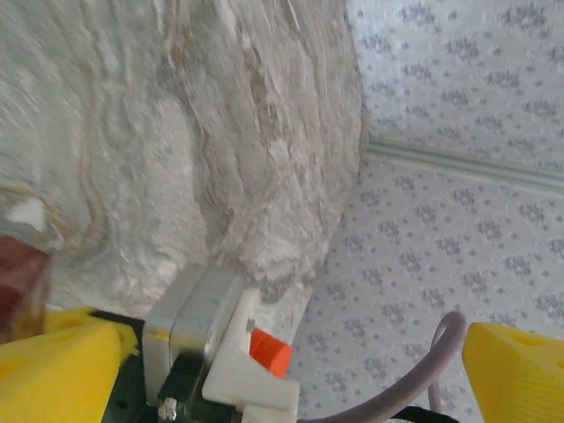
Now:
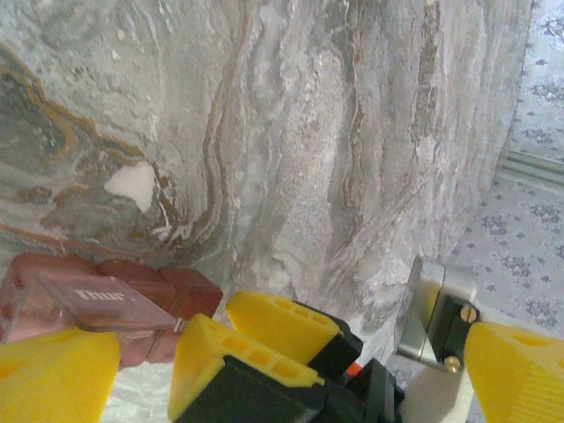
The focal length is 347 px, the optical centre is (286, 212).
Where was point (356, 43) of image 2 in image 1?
[188, 88]
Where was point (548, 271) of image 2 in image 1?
[411, 228]
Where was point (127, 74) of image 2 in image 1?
[10, 143]
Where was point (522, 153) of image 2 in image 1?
[380, 138]
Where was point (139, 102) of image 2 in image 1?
[22, 160]
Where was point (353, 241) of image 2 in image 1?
[229, 229]
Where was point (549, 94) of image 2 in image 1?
[383, 91]
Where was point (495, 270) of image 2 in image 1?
[374, 235]
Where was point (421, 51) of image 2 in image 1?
[250, 81]
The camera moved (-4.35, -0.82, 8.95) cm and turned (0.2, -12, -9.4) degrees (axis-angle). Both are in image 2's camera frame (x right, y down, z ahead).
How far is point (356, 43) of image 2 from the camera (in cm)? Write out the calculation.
Same point in image 1: (188, 88)
Lens distortion: small
With the camera's turn undone = (188, 88) rotated by (-0.2, 12, 9.4) degrees = (283, 85)
Disparity in x = 283 - 356 = -73 px
Pixels from centre = 283 - 286 = -3 px
Depth = (focal length · move right - pixels from centre · move ahead) / disparity = (347 · (-4.35) - (-3) · 8.95) / (-73) = (-1509.45 - (-26.85)) / (-73) = -1482.6 / (-73) = 20.3 cm
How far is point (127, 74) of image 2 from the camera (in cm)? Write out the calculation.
Same point in image 1: (10, 143)
Lens distortion: small
With the camera's turn undone = (10, 143) rotated by (-0.2, 12, 9.4) degrees = (125, 119)
Disparity in y = 119 - 74 = 45 px
Pixels from centre = 119 - 212 = -93 px
Depth = (focal length · move down - pixels from centre · move ahead) / disparity = (347 · (-0.82) - (-93) · 8.95) / 45 = (-284.54 - (-832.35)) / 45 = 547.81 / 45 = 12.2 cm
